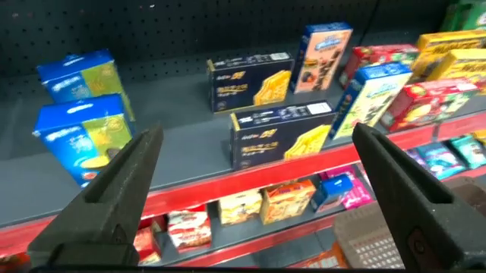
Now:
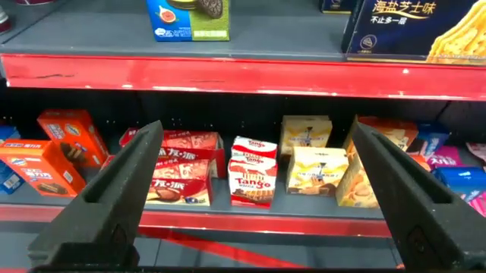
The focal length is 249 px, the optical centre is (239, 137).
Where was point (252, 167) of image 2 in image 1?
[189, 225]
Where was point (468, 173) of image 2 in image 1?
[340, 181]
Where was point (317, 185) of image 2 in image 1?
[244, 216]
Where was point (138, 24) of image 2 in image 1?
[60, 168]
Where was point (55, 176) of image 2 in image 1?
out of view
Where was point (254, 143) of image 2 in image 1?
hidden
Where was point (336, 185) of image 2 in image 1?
[258, 212]
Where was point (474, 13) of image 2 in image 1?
[301, 139]
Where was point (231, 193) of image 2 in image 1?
[177, 247]
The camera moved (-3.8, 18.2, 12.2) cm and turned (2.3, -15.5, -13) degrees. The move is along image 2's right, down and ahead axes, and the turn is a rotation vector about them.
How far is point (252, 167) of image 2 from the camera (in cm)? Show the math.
In image 1: (189, 225)
Lens distortion: small
Corrected for the turn = (189, 225) rotated by (-2.3, 15.5, 13) degrees = (237, 228)
Parallax in y = 228 - 167 = 61 px
Pixels from centre = 228 - 137 = 91 px
Depth = (focal length × move down - pixels from centre × move ahead) / parallax = (249 × 18.2 - 91 × 12.2) / 61 = (4531.8 - 1110.2) / 61 = 3421.6 / 61 = 56.1 cm
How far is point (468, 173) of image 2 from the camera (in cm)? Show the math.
In image 1: (340, 181)
Lens distortion: too large to triangulate
Estimated depth ≈ 54.1 cm
